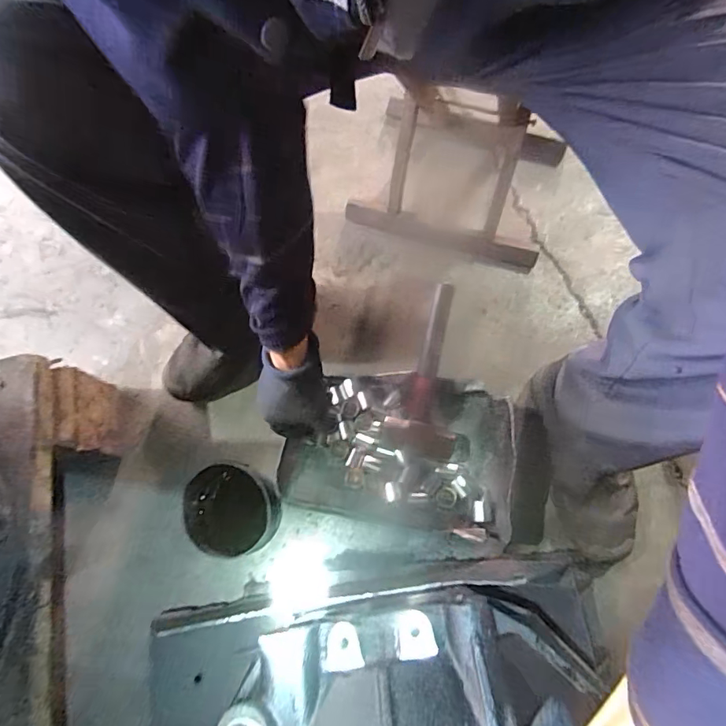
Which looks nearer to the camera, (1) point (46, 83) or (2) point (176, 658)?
(1) point (46, 83)

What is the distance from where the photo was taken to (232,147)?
34.5 cm

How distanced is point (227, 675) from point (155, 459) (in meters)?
0.311

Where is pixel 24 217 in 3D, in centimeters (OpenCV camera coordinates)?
(-59.8, -25.6, 83.4)

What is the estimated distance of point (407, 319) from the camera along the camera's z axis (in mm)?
746

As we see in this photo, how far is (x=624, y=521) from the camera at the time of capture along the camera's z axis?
0.607 m

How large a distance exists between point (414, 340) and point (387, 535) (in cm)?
28.6

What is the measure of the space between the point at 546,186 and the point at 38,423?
0.831m

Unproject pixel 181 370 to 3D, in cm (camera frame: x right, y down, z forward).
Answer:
(-26.7, 1.1, 69.7)

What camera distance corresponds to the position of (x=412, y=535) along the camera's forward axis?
65.6 cm

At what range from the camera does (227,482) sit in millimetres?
653

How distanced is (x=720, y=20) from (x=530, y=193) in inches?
20.89

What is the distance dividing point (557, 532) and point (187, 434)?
1.806ft

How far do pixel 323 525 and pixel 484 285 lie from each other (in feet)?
1.468

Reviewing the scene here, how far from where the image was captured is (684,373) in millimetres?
332

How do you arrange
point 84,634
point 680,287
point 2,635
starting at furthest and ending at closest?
point 84,634
point 2,635
point 680,287

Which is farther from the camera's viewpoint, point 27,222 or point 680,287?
point 27,222

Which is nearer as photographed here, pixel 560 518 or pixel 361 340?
pixel 560 518

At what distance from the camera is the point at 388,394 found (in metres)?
0.691

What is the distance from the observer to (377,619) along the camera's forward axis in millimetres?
346

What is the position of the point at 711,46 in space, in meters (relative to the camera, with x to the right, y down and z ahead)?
(0.211, -0.192, 0.287)

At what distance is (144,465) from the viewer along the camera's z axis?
0.700 meters

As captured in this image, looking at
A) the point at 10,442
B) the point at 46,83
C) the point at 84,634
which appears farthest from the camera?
the point at 84,634
